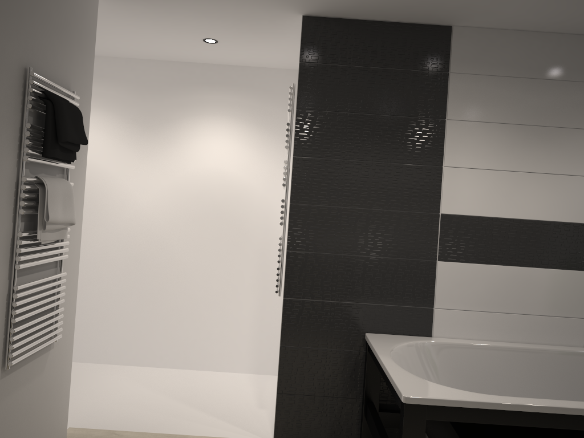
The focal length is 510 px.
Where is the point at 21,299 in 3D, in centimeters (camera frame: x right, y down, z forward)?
(-118, 42, 220)

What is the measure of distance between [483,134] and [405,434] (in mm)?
1798

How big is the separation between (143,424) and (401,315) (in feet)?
5.61

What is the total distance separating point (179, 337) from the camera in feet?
13.7

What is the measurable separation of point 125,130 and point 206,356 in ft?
6.51

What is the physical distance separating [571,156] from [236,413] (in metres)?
2.65

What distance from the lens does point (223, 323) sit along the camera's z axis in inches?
164

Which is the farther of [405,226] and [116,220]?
[116,220]

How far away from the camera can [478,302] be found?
2984 mm

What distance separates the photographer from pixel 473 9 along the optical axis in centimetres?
277

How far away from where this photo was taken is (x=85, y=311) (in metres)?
4.16

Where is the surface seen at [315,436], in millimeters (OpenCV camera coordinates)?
(136, 1373, 2970)

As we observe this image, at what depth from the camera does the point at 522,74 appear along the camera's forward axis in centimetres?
300

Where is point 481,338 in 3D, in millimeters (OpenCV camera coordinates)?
(1119, 803, 2982)

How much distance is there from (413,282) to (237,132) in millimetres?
1975

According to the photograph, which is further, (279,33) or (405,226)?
(279,33)

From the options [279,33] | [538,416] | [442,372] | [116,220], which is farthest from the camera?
[116,220]

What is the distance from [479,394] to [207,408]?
2.00m

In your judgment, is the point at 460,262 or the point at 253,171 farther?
the point at 253,171

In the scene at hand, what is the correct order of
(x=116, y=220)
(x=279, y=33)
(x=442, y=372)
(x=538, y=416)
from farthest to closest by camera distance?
(x=116, y=220)
(x=279, y=33)
(x=442, y=372)
(x=538, y=416)

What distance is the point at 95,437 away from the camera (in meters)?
2.88

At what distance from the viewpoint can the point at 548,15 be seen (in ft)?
9.10

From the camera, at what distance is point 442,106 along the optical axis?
300 cm
